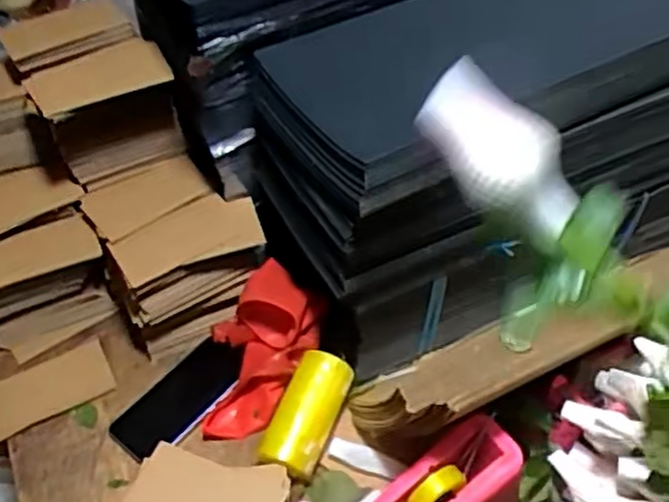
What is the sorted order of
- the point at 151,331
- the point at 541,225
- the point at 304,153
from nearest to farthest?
the point at 541,225 → the point at 304,153 → the point at 151,331

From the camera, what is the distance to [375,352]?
2.582 feet

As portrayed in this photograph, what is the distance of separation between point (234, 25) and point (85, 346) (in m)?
0.449

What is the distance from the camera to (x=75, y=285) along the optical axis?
0.877 m

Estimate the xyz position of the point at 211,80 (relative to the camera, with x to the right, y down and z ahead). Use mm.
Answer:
(-126, -174, 730)

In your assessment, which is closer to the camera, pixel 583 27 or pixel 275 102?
pixel 275 102

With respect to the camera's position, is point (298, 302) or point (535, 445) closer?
point (535, 445)

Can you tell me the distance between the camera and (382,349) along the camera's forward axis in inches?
30.99

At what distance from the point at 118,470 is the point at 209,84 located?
0.420 m

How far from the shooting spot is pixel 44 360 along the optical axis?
34.58 inches

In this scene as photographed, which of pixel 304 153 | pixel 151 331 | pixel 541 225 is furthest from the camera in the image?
pixel 151 331

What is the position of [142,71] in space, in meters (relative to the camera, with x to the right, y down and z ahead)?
(-0.220, -0.205, 0.814)

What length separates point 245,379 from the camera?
0.800 meters

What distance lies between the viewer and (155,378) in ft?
2.783

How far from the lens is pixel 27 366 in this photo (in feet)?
2.864

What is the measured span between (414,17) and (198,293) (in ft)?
1.281

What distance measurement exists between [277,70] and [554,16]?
0.327m

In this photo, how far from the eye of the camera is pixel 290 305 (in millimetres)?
780

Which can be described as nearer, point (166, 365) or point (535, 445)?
point (535, 445)

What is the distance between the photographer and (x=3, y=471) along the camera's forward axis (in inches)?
50.36

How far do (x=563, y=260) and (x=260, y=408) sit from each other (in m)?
0.516

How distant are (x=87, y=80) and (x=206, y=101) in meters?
0.140

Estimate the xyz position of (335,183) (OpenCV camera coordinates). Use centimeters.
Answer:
(0.1, -5.9, 62.2)
